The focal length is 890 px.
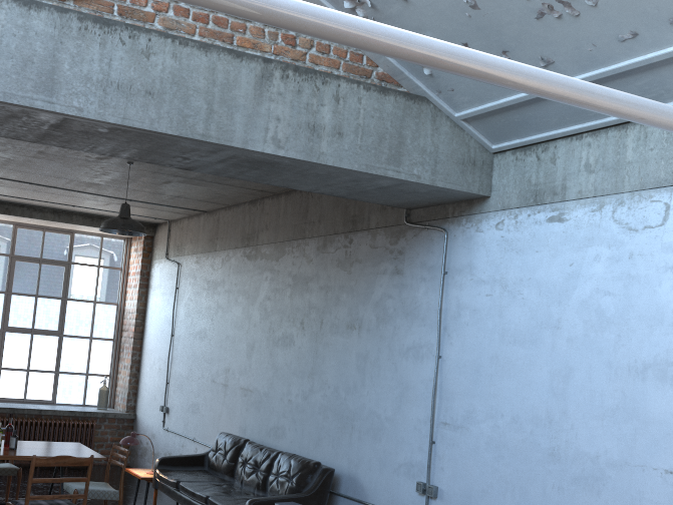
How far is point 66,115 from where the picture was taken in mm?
5493

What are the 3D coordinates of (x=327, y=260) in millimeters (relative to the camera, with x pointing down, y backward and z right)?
(78, -9249, -97)

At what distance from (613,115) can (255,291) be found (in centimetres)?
766

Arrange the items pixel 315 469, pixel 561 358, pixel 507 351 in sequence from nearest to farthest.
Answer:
pixel 561 358 → pixel 507 351 → pixel 315 469

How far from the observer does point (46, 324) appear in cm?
1415

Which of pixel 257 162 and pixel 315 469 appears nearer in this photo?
pixel 257 162

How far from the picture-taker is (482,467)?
678 cm

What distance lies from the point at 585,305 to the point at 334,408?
3340 mm

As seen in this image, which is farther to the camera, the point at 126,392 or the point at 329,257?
the point at 126,392

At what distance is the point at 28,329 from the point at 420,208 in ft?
27.8

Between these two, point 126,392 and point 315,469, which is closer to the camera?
point 315,469

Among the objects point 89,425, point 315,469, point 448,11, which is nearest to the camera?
point 448,11

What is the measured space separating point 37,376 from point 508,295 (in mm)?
9611

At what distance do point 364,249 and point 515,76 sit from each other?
221 inches

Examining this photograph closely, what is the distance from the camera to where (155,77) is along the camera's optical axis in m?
5.76

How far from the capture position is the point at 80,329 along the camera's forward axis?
1443 centimetres

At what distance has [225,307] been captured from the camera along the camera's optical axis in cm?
1141

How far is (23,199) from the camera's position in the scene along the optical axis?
1273 centimetres

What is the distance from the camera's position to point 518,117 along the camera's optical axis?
6580mm

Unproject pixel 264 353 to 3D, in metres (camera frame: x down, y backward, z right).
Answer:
(1.17, -10.25, -0.84)

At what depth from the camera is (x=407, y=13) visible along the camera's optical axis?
19.9 feet

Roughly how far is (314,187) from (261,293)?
343cm

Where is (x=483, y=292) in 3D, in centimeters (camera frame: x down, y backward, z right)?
(31, -704, 115)
